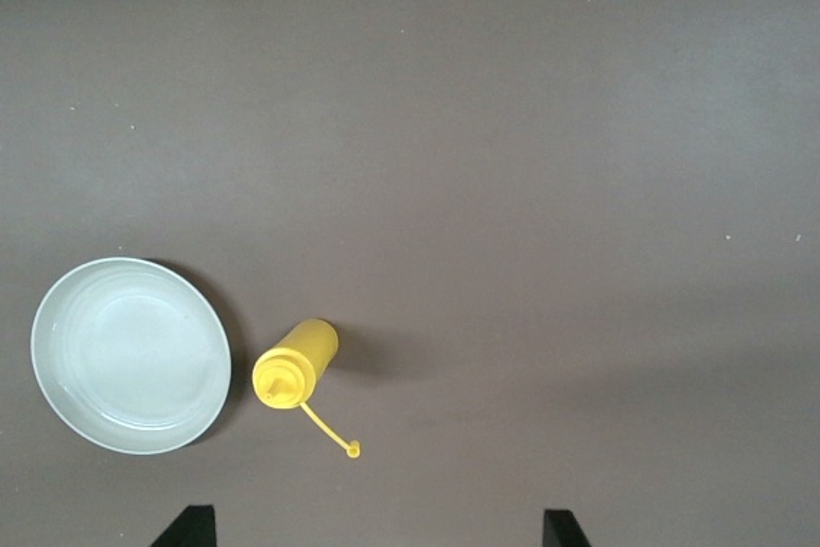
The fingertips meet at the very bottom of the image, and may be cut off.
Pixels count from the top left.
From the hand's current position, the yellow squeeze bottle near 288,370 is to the left.
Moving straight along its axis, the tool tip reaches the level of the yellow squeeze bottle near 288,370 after 24 cm.
